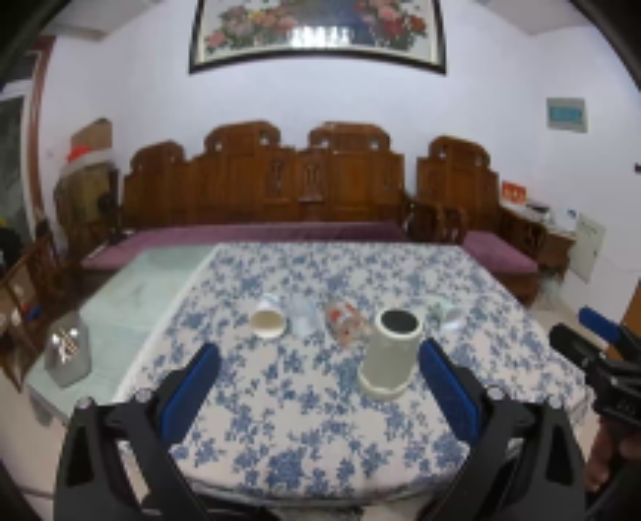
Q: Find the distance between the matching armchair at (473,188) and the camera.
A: 1.45 m
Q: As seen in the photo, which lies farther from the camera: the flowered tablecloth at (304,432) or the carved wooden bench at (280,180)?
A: the carved wooden bench
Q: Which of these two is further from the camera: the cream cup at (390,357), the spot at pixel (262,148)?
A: the spot at pixel (262,148)
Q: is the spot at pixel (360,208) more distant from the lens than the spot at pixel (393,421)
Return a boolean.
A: true
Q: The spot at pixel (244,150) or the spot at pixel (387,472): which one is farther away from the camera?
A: the spot at pixel (244,150)
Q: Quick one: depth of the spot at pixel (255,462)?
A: 0.25 m
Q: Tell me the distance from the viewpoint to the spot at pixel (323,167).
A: 1.45 m
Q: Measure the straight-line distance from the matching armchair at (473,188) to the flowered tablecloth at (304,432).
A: 1.81 m
